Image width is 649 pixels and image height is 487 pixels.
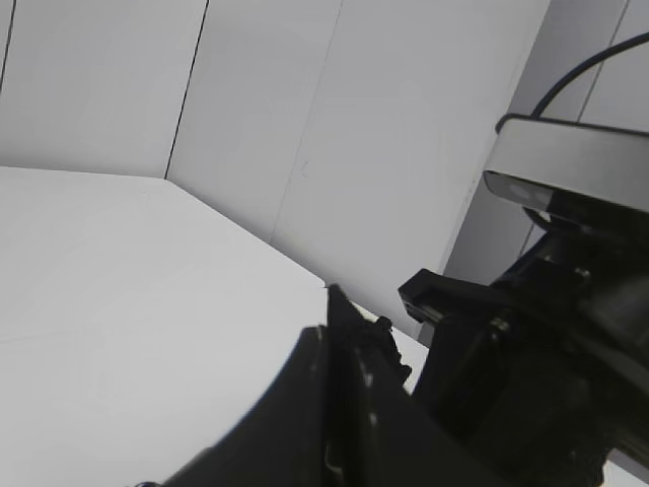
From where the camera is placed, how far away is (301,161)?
84.4 centimetres

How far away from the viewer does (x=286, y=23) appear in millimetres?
856

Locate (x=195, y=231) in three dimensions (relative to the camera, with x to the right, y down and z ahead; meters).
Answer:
(-0.210, 0.004, 0.789)

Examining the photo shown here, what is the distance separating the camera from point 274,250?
0.816 m

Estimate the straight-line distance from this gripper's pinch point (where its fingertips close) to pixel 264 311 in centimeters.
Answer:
49.8

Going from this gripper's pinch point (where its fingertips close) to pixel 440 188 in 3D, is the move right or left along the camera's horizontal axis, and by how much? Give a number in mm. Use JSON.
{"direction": "right", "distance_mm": 161}

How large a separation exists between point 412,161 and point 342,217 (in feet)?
0.477

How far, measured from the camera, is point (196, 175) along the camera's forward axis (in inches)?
38.24

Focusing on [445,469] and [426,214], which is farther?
[426,214]

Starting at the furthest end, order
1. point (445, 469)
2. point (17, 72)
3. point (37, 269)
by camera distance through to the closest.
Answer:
point (17, 72) > point (37, 269) > point (445, 469)

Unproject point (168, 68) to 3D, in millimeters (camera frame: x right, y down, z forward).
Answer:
(-289, -293, 913)

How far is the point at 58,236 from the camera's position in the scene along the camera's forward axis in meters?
0.633

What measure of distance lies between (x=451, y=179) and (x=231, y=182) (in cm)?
41.6

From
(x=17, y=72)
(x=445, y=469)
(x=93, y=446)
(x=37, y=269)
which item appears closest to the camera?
(x=445, y=469)

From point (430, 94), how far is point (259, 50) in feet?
1.099

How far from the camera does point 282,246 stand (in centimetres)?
86.6

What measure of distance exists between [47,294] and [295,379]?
0.497 meters

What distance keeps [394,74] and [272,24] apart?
0.260 m

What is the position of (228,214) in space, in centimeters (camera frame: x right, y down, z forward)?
(-18.5, -2.7, 93.1)

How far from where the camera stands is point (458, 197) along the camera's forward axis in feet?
2.311

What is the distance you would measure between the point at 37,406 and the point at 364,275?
0.497 metres

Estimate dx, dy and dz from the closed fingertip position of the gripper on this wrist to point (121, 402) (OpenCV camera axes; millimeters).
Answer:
(-165, 104, 276)

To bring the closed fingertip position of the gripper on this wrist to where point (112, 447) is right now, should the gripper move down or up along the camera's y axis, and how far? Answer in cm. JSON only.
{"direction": "down", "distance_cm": 12.1}

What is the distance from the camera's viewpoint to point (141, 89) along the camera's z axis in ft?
2.934

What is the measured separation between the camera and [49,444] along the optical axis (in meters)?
0.339

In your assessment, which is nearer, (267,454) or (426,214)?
(267,454)

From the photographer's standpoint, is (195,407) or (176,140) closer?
(195,407)
